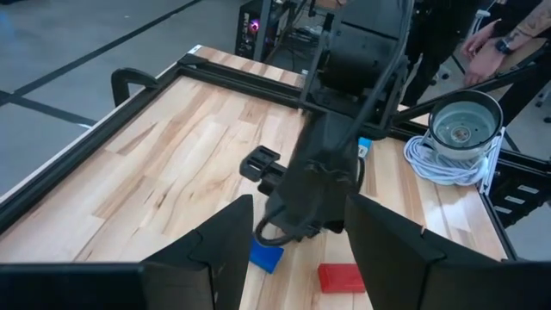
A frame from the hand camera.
1. What is the distance between the camera and the surface at (148,220)? Give it in cm. Reply in plain English.
Estimated at 39.3 cm.
2. What's the depth of the surface at (516,129) in this frame? Give it in cm. Reply in plain English.
Around 293.3 cm.
3. How far back from the lens is the surface at (202,125)? Give it in cm. Reply in plain English.
Around 57.0 cm.
4. Along the viewing direction, how far away is the surface at (349,225)? Give it in cm. Reply in plain English.
Its depth is about 10.1 cm.
5. Find the distance between the surface at (516,129) and the surface at (349,225). Give it in cm. Reply in plain English.
~380.9 cm
6. Does the surface at (353,291) sit beyond the 20 cm mark from the camera? True or false?
True
